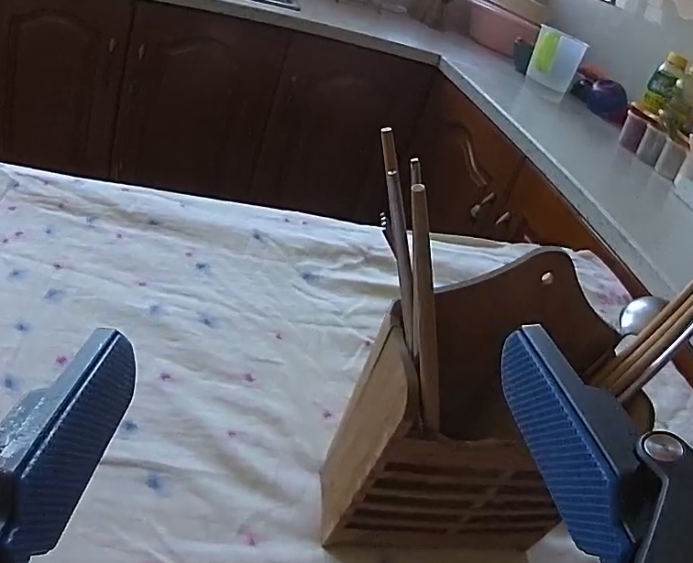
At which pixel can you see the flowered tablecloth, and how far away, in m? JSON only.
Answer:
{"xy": [121, 315], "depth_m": 0.392}

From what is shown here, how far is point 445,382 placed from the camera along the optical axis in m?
0.300

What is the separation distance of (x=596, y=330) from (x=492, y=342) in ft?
0.212

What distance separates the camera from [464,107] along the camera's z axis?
3.749 ft

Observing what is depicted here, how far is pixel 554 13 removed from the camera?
1681 mm

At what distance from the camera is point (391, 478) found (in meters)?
0.261

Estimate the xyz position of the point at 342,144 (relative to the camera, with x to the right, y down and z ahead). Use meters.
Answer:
(-0.009, -0.335, 1.355)

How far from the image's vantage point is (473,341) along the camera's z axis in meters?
0.288

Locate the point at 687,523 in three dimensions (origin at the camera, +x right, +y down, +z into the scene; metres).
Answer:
(0.048, 0.037, 0.065)

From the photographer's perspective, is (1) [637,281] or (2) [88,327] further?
(1) [637,281]

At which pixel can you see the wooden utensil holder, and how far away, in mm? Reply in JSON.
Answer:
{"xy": [441, 442], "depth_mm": 246}

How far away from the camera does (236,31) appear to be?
1.135 metres

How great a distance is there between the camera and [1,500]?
70 mm

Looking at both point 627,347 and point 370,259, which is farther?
point 370,259

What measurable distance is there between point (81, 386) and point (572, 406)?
88mm

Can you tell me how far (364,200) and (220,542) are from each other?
4.069 feet

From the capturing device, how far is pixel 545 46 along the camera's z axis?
45.18 inches

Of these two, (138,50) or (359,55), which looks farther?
(359,55)
